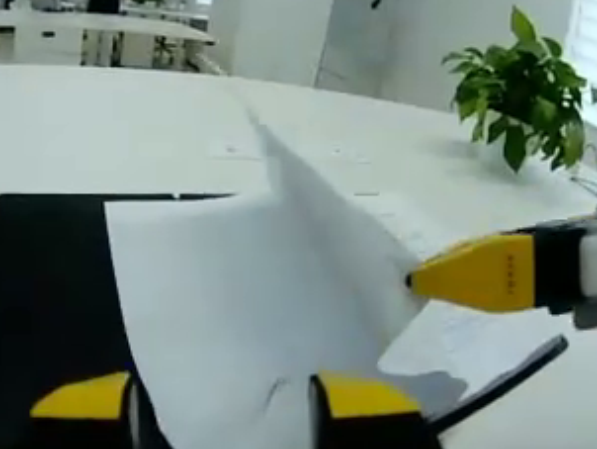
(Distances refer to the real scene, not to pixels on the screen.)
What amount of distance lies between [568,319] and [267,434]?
371 mm

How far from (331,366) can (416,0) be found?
344.1 centimetres

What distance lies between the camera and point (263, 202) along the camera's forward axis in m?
0.438

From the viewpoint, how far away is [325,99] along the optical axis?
1.112 m

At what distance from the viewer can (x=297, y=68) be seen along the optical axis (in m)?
3.029

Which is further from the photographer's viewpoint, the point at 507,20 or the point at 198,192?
the point at 507,20

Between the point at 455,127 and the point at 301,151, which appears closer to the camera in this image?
the point at 301,151

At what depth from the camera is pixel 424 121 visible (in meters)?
1.224

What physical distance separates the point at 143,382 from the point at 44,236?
0.169 meters

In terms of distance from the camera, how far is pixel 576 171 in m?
1.252

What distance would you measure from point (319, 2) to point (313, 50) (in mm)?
380

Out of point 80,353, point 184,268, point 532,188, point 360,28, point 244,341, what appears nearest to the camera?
point 80,353

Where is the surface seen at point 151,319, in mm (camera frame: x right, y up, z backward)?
(-94, -64, -256)

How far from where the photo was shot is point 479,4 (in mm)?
2503

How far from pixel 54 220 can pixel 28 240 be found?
0.123 ft

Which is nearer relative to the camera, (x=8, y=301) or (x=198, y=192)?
(x=8, y=301)

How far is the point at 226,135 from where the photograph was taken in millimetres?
638

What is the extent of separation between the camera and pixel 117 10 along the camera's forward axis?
3.752 meters

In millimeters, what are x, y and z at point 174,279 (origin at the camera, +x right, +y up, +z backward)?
(-91, -42, -298)

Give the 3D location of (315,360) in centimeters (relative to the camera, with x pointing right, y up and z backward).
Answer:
(1.3, -8.8, -25.8)

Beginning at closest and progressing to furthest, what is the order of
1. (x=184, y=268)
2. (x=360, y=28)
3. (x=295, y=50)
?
(x=184, y=268) < (x=295, y=50) < (x=360, y=28)

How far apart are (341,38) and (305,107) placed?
3.005 metres

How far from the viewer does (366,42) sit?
330.9 cm
